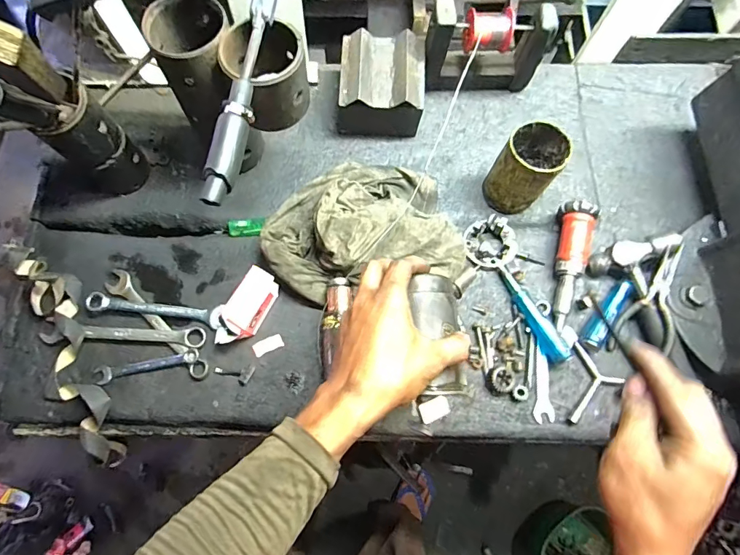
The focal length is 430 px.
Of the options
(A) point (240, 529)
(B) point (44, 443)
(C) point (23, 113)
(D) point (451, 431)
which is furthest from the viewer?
(B) point (44, 443)

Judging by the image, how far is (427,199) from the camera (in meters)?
0.64

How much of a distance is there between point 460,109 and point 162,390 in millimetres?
617

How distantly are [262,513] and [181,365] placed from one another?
0.34 metres

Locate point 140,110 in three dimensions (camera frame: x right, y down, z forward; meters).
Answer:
(-0.370, -0.269, 0.659)

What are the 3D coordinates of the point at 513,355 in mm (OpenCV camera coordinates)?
(189, 105, 583)

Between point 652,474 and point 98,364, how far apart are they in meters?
0.63

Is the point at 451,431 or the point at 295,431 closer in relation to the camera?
the point at 295,431

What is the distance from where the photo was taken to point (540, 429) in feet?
1.84

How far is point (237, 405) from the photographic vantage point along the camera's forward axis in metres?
0.57

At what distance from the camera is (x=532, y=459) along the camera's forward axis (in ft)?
4.25

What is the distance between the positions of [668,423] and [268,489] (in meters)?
0.28

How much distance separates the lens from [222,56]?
42.8 cm

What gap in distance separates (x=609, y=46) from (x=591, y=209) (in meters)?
0.43

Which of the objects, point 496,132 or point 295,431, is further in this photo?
point 496,132

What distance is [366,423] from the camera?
1.042 ft

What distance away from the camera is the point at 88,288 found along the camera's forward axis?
0.59 meters

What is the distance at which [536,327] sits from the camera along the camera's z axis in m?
0.59

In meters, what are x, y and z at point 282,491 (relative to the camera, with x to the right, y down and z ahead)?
(-0.061, 0.148, 0.291)

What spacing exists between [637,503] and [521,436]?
265mm

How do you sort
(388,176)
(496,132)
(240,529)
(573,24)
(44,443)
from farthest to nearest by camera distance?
(44,443) > (573,24) > (496,132) > (388,176) > (240,529)

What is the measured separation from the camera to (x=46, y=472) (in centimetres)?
128.3

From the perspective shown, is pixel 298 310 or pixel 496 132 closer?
pixel 298 310
